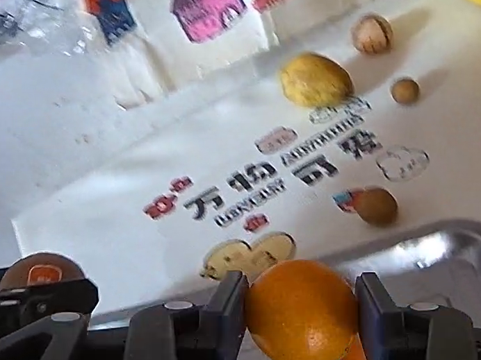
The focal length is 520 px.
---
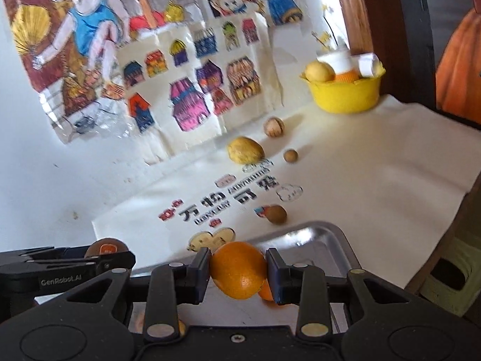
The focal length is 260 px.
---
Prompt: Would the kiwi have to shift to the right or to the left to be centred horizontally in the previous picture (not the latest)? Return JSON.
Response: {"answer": "right"}

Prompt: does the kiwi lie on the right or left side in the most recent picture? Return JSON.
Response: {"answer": "left"}

